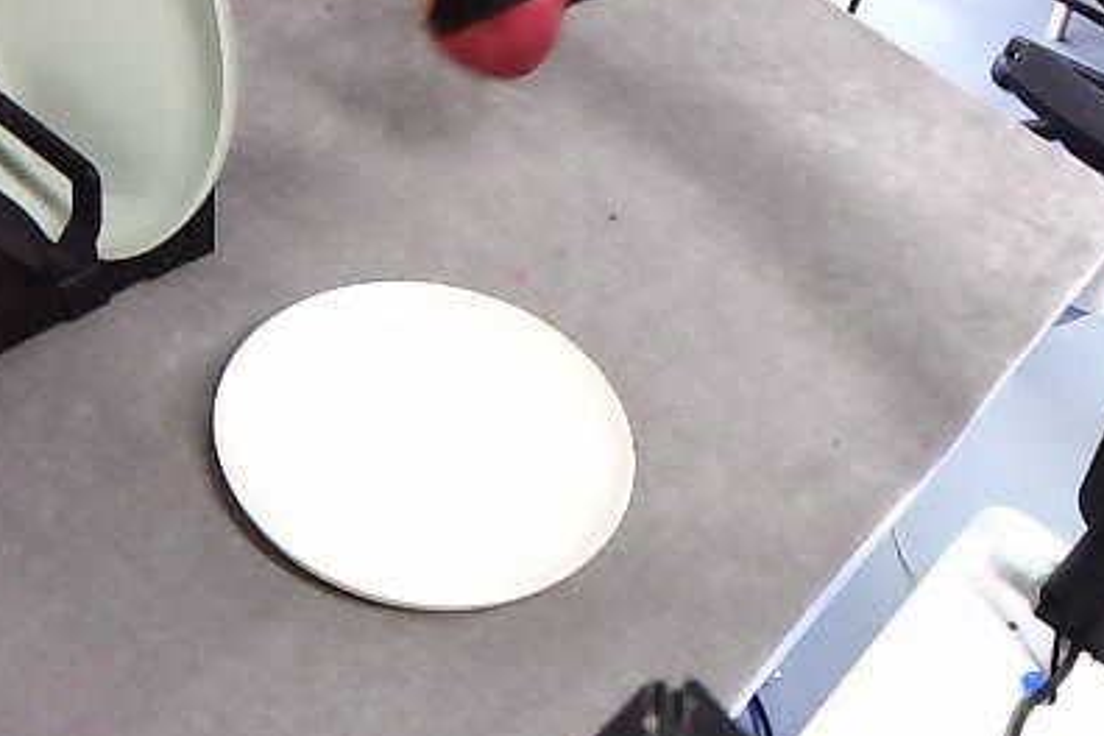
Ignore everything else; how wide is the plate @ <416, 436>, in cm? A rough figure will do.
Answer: That'd be about 20 cm.
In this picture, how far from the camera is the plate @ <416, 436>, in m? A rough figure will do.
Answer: It's 0.63 m away.
